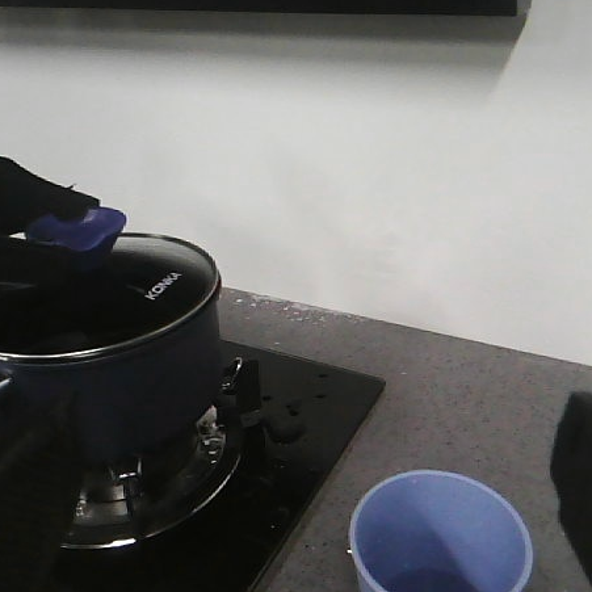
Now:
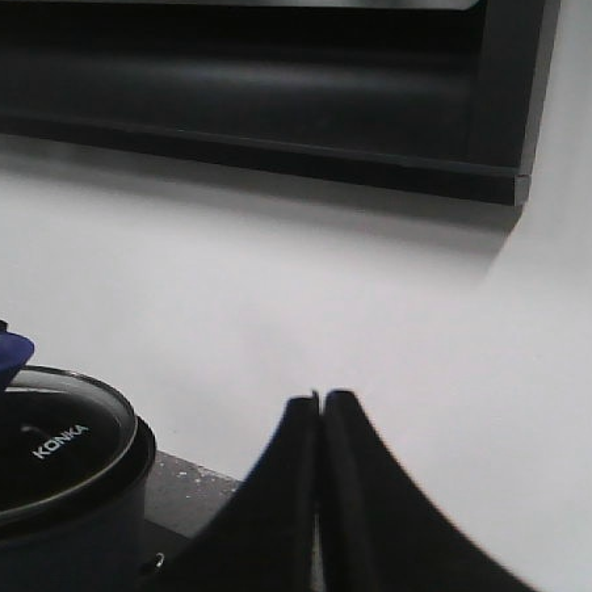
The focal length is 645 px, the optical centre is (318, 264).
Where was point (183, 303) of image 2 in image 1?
[213, 153]
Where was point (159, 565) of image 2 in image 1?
[238, 366]
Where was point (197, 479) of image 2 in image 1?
[253, 304]
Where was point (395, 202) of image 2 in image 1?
[404, 28]
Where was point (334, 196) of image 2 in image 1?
[343, 29]
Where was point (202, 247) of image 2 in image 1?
[223, 96]
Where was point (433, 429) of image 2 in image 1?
[456, 235]
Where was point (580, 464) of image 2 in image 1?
[587, 246]
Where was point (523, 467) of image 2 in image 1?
[536, 256]
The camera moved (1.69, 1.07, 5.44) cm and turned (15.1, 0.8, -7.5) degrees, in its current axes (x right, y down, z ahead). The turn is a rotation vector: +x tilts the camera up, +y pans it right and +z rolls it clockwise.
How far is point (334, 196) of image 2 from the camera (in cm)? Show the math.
In image 1: (343, 29)
Lens distortion: small
Corrected for the turn = (343, 29) rotated by (-15.1, -0.8, 7.5) degrees = (351, 212)
Shift in x = 351 - 334 = 17 px
Pixels from centre = 351 - 318 = 33 px
Depth = (focal length * move right - pixels from centre * move ahead) / shift = (645 * 1.69 - 33 * 5.44) / 17 = (1090.05 - 179.52) / 17 = 910.53 / 17 = 53.6 cm
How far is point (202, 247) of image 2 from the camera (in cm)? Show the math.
In image 1: (223, 96)
Lens distortion: small
Corrected for the turn = (223, 96) rotated by (-15.1, -0.8, 7.5) degrees = (228, 258)
Shift in x = 228 - 202 = 26 px
Pixels from centre = 228 - 318 = -90 px
Depth = (focal length * move right - pixels from centre * move ahead) / shift = (645 * 1.69 - (-90) * 5.44) / 26 = (1090.05 - (-489.6)) / 26 = 1579.65 / 26 = 60.8 cm
